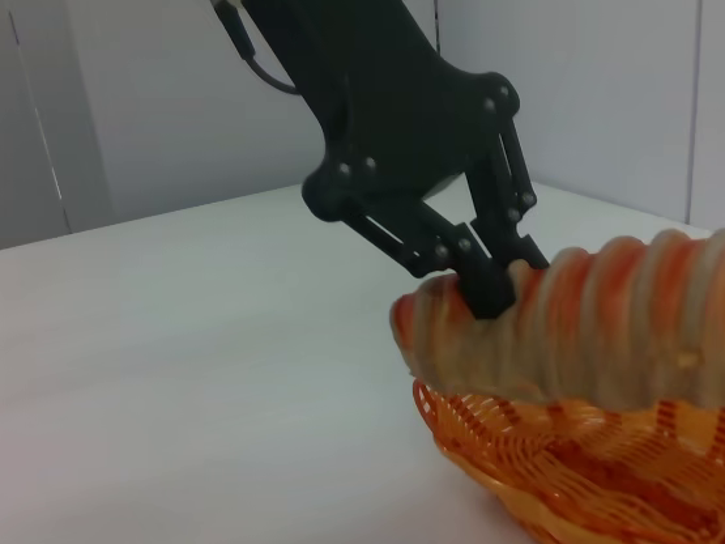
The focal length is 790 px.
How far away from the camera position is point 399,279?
24.12 inches

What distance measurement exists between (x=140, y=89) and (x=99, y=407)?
48.9 centimetres

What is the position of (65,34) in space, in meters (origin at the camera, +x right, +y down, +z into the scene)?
(-0.307, -0.246, 0.838)

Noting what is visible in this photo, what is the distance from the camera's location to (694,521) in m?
0.301

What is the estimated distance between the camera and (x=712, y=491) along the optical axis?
31.6 cm

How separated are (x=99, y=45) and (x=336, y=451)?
1.989 ft

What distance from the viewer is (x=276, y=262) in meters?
0.684

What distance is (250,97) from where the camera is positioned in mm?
908

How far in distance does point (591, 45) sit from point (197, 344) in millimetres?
447

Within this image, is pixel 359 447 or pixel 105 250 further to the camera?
pixel 105 250

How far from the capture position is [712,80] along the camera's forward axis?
1.984ft

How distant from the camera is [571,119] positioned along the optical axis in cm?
77.0

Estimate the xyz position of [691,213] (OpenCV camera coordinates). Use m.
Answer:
(0.272, -0.048, 0.654)

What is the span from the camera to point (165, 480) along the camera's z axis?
0.390m

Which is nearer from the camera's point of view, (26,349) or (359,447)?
(359,447)

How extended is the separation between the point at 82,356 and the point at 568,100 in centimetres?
50.3

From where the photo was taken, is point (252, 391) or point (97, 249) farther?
point (97, 249)
